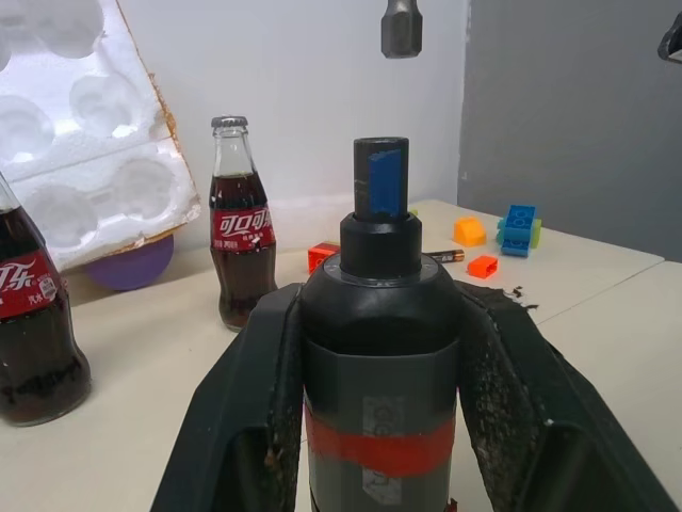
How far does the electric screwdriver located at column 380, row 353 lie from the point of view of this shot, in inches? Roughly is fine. 3 inches
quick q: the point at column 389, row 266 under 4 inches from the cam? yes
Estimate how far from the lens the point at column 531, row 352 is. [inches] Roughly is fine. 3 inches
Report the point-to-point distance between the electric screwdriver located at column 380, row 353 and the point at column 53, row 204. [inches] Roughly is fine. 16 inches
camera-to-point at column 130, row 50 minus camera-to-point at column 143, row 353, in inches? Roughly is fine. 2 inches
